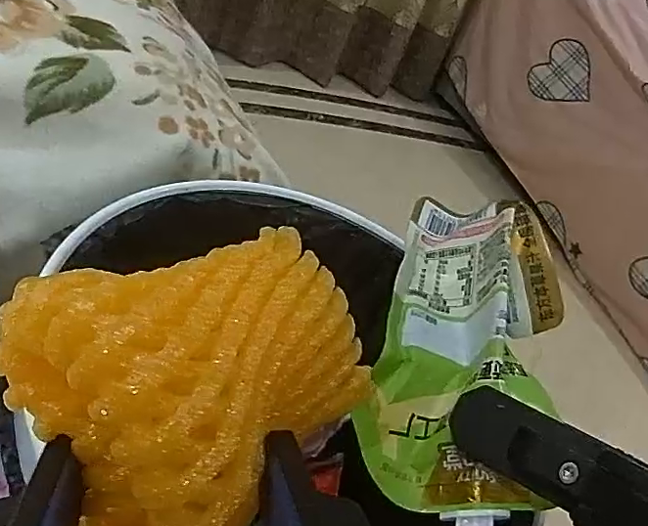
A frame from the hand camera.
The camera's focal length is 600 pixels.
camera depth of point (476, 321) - 19 centimeters
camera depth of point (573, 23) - 145 centimeters
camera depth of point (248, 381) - 11 centimeters
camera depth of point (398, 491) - 16 centimeters
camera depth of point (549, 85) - 153 centimeters
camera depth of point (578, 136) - 147 centimeters
